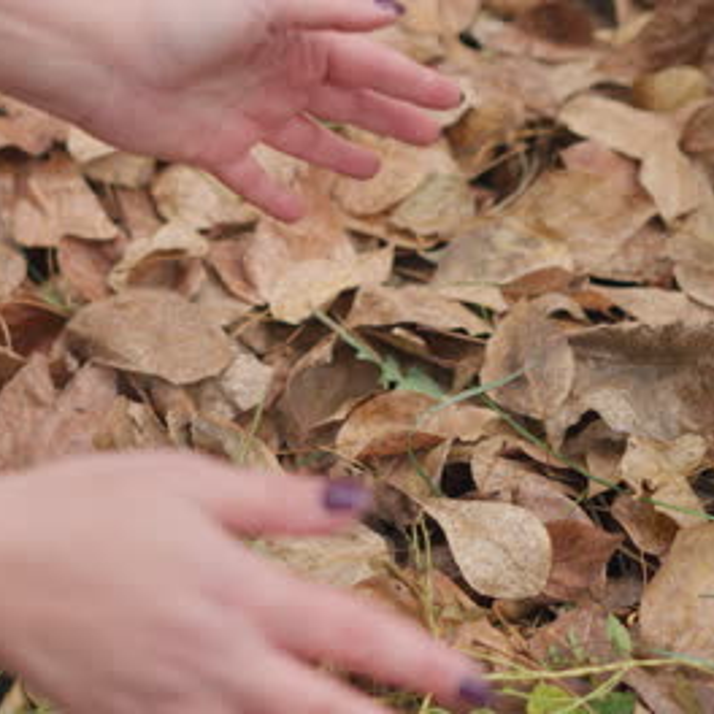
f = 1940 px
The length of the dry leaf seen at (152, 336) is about 7.0 cm.
